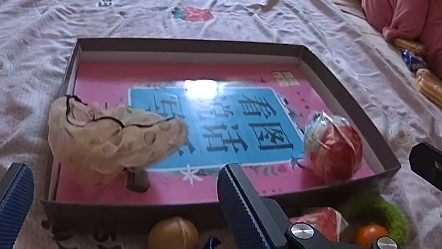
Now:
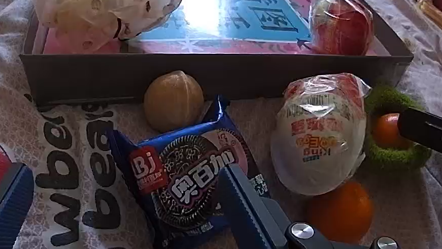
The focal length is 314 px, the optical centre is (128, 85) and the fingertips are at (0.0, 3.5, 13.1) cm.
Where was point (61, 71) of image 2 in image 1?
[76, 213]
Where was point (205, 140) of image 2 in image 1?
out of view
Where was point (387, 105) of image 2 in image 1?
[371, 214]
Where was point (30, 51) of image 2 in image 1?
[47, 192]
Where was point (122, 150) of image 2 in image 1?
out of view
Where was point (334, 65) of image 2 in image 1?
[319, 194]
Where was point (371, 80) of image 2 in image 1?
[356, 194]
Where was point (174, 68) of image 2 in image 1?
[174, 213]
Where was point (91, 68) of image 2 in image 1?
[101, 209]
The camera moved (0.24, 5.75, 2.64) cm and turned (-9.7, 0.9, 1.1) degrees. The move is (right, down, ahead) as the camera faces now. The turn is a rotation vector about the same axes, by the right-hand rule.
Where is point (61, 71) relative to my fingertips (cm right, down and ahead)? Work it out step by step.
In image 1: (76, 213)
Lens distortion: too large to triangulate
Depth ≈ 17.2 cm
Right of the camera = (x − centre x) × depth / focal length = (61 − 128) × 17.2 / 314 = -3.7 cm
Down from the camera = (y − centre y) × depth / focal length = (71 − 85) × 17.2 / 314 = -0.8 cm
Offset = (right, down, depth) − fingertips = (-3.7, -0.8, 17.2) − (0.0, 3.5, 13.1) = (-3.7, -4.3, 4.1) cm
Between the fingers? no
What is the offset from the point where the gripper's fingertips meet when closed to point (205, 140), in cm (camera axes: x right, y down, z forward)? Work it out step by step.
In image 1: out of view, so can't triangulate
Depth ≈ 13.6 cm
Right of the camera = (x − centre x) × depth / focal length = (205 − 128) × 13.6 / 314 = 3.3 cm
Down from the camera = (y − centre y) × depth / focal length = (140 − 85) × 13.6 / 314 = 2.4 cm
Offset = (right, down, depth) − fingertips = (3.3, 2.4, 13.6) − (0.0, 3.5, 13.1) = (3.3, -1.1, 0.5) cm
Between the fingers? maybe
